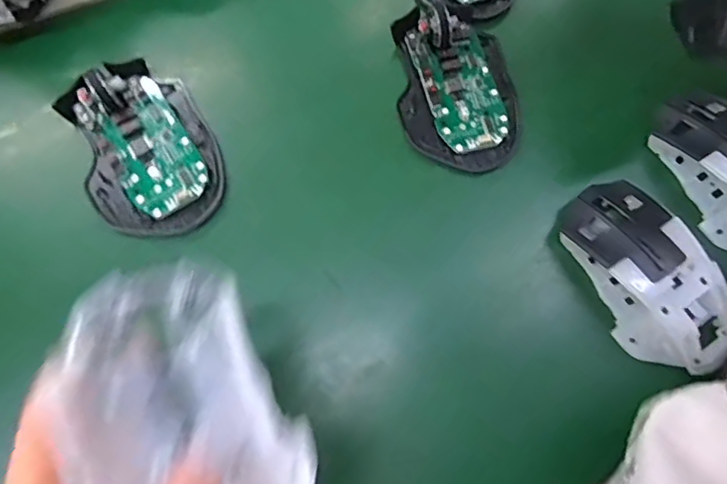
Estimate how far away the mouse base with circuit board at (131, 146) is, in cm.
31.2
